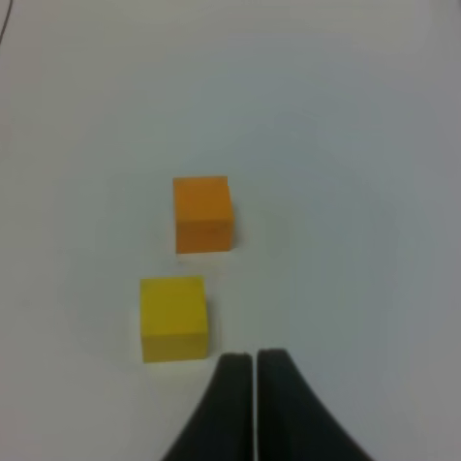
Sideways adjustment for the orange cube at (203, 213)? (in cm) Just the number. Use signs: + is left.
1.2
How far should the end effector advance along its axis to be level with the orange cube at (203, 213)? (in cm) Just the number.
28.4
